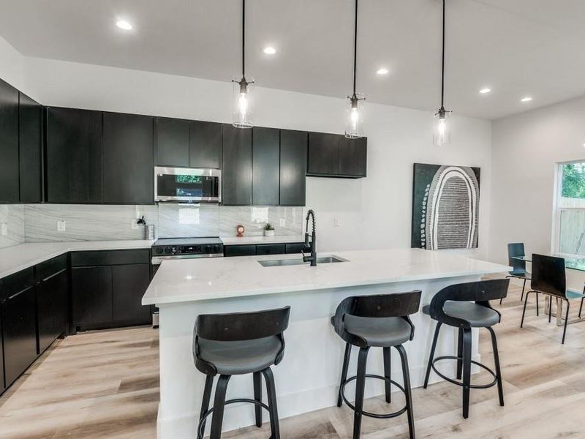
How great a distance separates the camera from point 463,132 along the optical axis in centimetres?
556

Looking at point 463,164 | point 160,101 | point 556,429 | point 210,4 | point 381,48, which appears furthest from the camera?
point 463,164

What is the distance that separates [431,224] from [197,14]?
448 cm

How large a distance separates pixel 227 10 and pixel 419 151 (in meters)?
3.78

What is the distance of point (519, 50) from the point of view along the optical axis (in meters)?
3.17

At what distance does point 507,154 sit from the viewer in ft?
17.9

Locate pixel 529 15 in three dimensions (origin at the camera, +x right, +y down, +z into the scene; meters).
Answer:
(1.93, -1.66, 2.57)

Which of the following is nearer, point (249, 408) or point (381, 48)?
point (249, 408)

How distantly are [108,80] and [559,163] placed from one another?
6236 millimetres

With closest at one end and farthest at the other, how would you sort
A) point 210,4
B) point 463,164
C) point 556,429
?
point 556,429
point 210,4
point 463,164

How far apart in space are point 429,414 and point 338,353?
2.27 ft

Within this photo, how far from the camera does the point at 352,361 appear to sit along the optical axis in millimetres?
2244

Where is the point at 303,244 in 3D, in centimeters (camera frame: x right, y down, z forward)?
(13, 31, 391)

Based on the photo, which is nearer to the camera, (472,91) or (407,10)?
(407,10)

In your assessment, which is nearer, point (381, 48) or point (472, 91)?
point (381, 48)

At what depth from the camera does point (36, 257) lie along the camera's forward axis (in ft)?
8.81

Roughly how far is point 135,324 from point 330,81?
363 cm

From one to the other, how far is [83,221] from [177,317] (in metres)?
2.61

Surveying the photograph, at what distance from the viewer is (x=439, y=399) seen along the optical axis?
7.36 feet

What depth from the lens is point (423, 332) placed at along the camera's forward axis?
243 cm

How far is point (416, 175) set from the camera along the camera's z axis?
5187 mm

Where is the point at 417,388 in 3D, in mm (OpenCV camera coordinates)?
(938, 1270, 2392)

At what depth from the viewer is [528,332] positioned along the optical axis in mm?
3378
